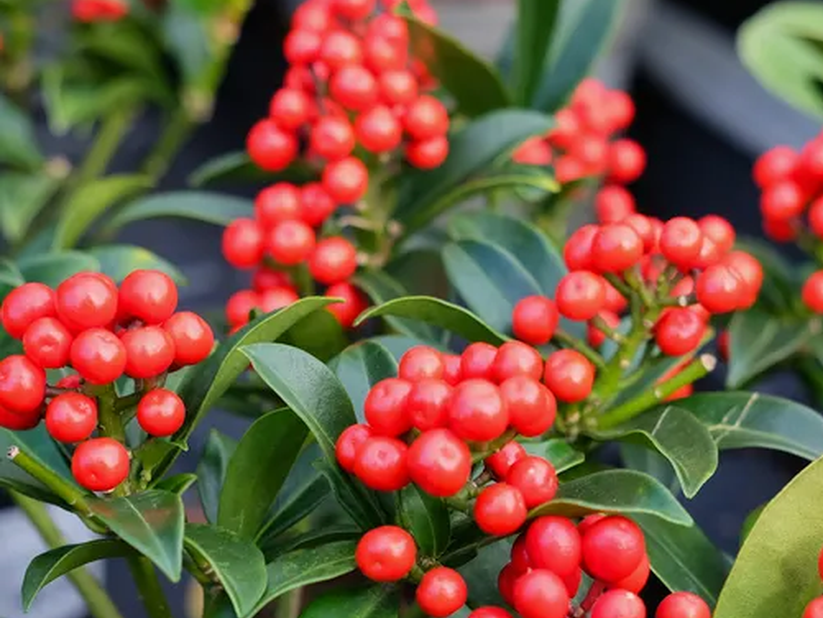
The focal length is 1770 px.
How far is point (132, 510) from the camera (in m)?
0.248
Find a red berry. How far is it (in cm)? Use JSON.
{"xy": [439, 462], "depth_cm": 23.8}
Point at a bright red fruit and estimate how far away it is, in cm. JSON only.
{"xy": [386, 554], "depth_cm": 24.7}
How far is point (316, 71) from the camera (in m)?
0.338
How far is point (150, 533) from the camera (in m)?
0.240
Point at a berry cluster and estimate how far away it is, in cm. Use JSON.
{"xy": [651, 273], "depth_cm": 30.3}
